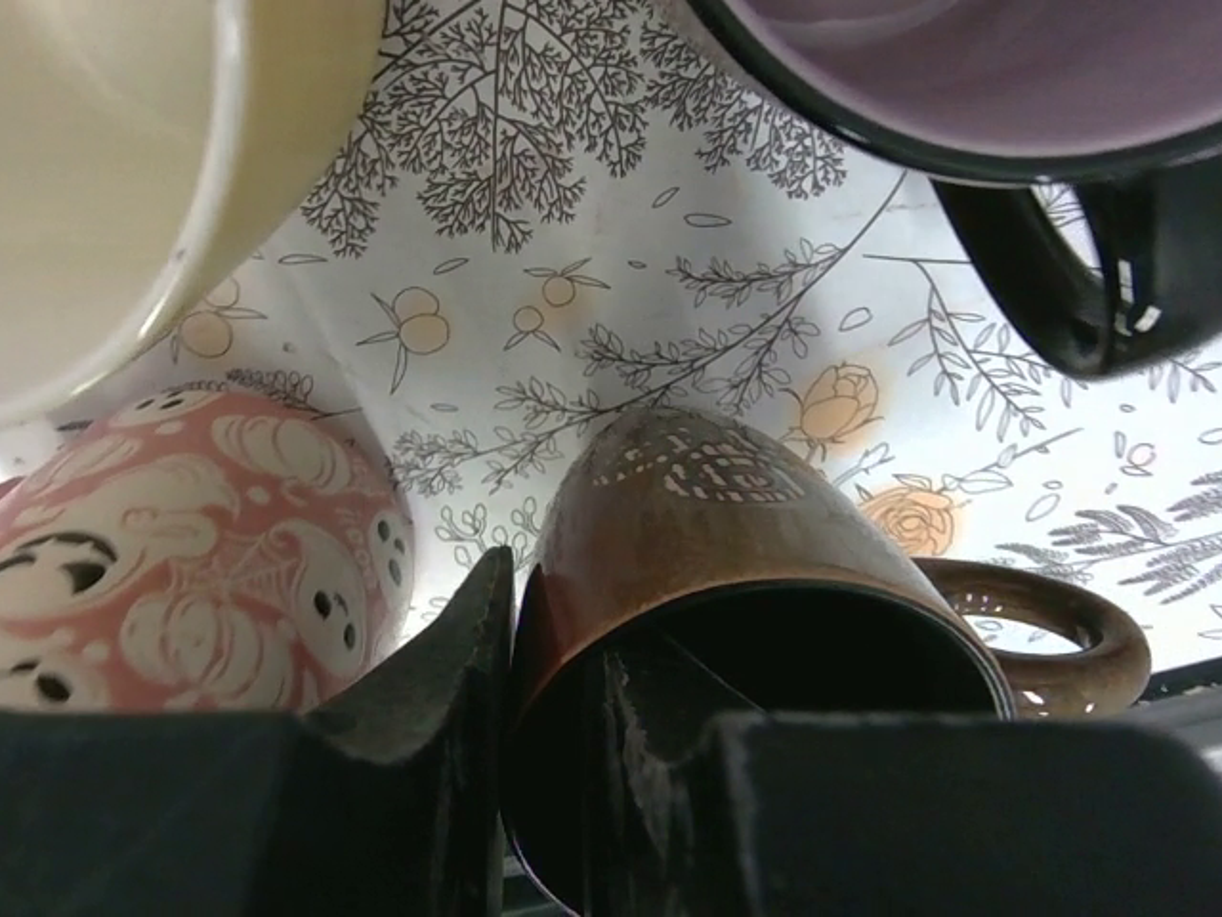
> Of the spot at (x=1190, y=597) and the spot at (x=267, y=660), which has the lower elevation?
The spot at (x=1190, y=597).
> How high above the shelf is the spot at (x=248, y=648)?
6.9 centimetres.
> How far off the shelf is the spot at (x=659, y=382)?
0.0 centimetres.
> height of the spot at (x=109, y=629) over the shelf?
7.9 centimetres.
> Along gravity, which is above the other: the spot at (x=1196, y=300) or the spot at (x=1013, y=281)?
The spot at (x=1196, y=300).
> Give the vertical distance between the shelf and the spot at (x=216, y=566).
5.9 centimetres.
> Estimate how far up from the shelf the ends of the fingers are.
4.7 centimetres.
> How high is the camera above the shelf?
16.9 centimetres.
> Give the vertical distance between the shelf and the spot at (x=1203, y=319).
7.7 centimetres.
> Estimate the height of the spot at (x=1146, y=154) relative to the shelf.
8.9 centimetres.
